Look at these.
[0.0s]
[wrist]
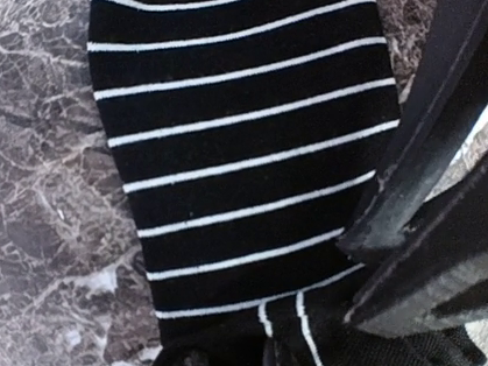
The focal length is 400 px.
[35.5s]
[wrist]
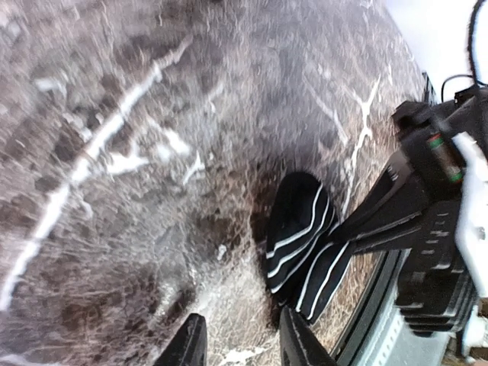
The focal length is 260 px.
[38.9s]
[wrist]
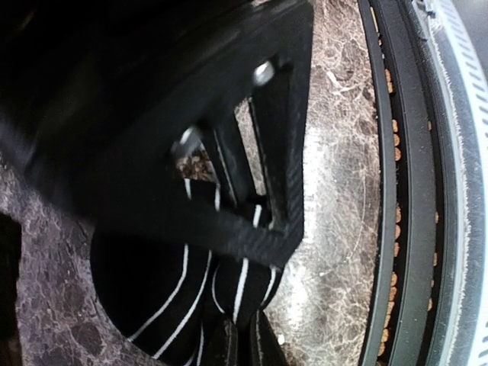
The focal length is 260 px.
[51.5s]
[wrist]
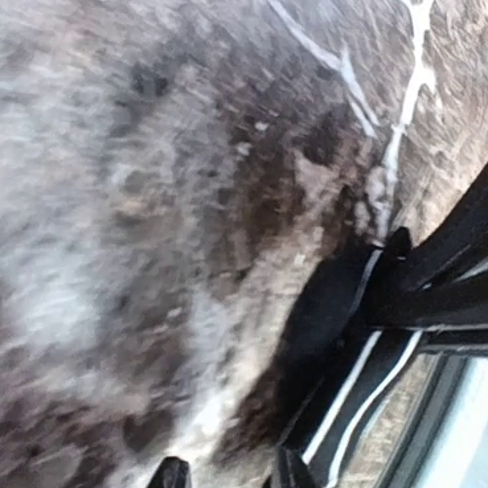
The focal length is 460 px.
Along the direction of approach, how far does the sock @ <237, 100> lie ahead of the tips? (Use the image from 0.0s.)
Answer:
1.3 inches
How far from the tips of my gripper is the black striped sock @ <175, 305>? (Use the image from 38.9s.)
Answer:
1.0 inches
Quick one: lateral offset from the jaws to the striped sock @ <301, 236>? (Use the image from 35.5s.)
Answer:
right 1.5 inches
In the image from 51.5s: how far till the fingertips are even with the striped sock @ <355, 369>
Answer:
1.3 inches
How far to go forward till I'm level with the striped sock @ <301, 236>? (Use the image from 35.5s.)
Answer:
2.9 inches
